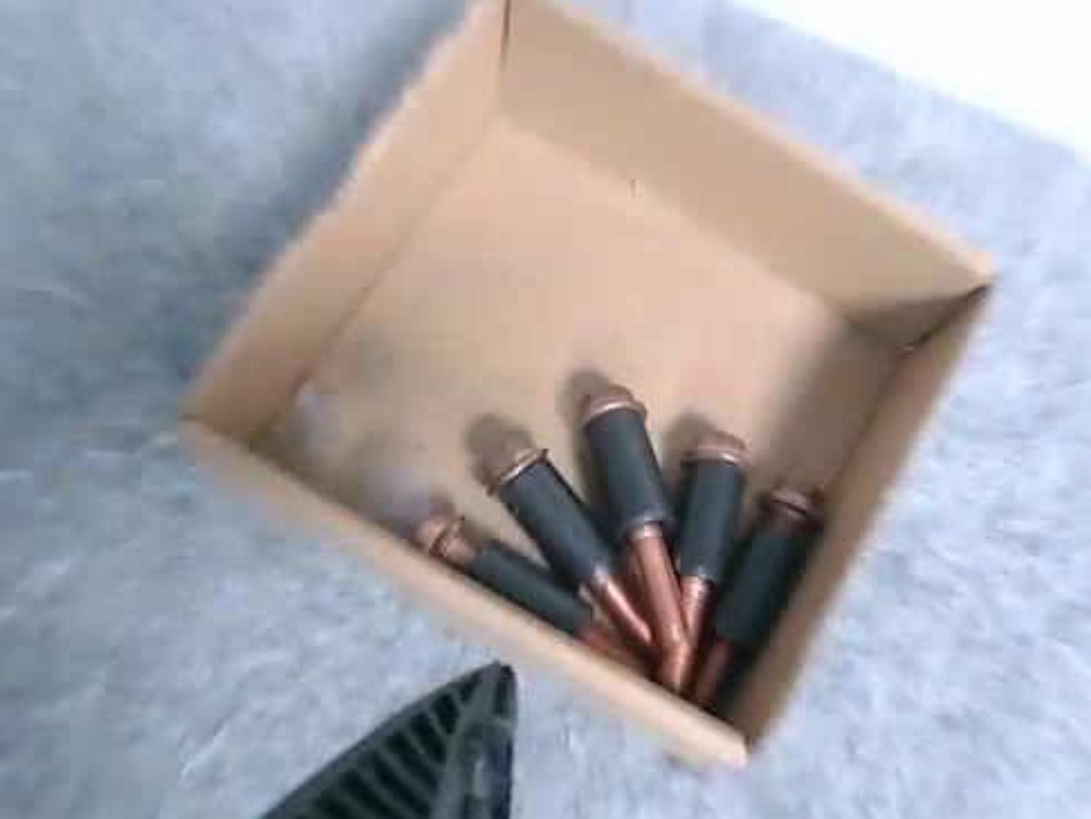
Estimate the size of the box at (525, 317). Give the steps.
Physical size: about 15.2 cm
Endpoints: (334, 200), (870, 529)
Size in the image = sqrt((870 - 334)^2 + (529 - 200)^2) = 629 px
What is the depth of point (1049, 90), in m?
0.339
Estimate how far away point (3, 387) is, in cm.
26.5
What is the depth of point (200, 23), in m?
0.296
